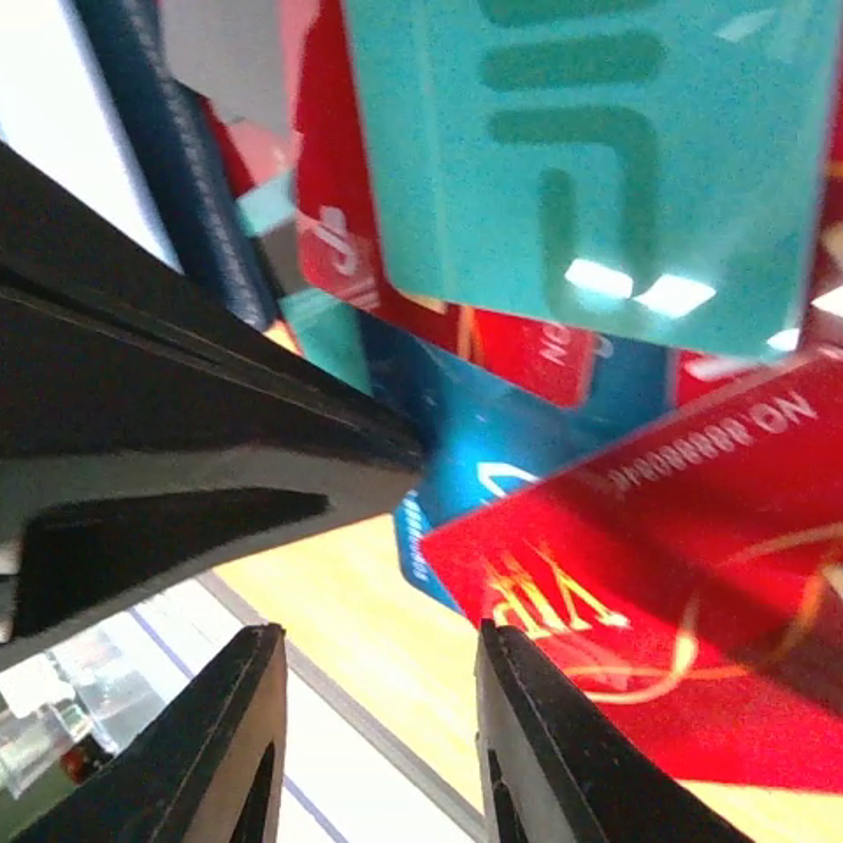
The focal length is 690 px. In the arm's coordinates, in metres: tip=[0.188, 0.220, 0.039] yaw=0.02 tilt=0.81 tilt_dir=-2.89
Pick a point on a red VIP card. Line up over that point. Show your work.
Red VIP card: at (729, 575)
Going straight down, the gripper lands at: (511, 551)
Error right in the picture ≈ 0.030 m
Error up in the picture ≈ 0.019 m (measured in the arm's xy plane; from this camera angle, the point appears below the landing spot)
Picture right, in the arm's axes = (cos(yaw), sin(yaw)) = (cos(0.02), sin(0.02)) = (1.000, 0.020)
Picture up, in the arm's axes = (-sin(yaw), cos(yaw)) = (-0.020, 1.000)
Move = error right × picture right + error up × picture up = 0.030 × (1.000, 0.020) + 0.019 × (-0.020, 1.000) = (0.030, 0.020) m
Goal = tip + move = (0.188, 0.220) + (0.030, 0.020) = (0.218, 0.240) m
Distance to move = √(0.030² + 0.020²) = 0.036 m
Lined up before moving (within 0.02 m)? 0.036 ≥ 0.02, so no
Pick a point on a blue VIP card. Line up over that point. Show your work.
Blue VIP card: at (492, 438)
Going straight down, the gripper lands at: (511, 551)
Error right in the picture ≈ -0.006 m
Error up in the picture ≈ 0.021 m
Picture right, in the arm's axes = (cos(yaw), sin(yaw)) = (cos(0.02), sin(0.02)) = (1.000, 0.020)
Picture up, in the arm's axes = (-sin(yaw), cos(yaw)) = (-0.020, 1.000)
Move = error right × picture right + error up × picture up = -0.006 × (1.000, 0.020) + 0.021 × (-0.020, 1.000) = (-0.006, 0.021) m
Goal = tip + move = (0.188, 0.220) + (-0.006, 0.021) = (0.182, 0.241) m
Distance to move = √((-0.006)² + 0.021²) = 0.022 m
Lined up before moving (within 0.02 m)? 0.022 ≥ 0.02, so no
